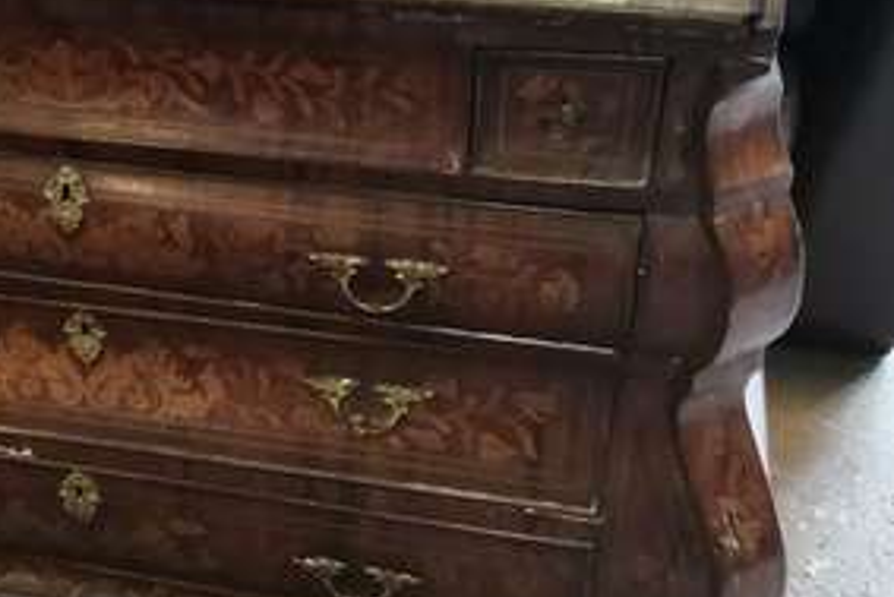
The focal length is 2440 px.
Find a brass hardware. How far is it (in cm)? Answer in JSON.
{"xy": [396, 266], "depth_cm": 196.4}
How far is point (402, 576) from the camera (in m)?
2.117
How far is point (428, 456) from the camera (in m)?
2.065
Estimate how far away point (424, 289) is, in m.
1.975
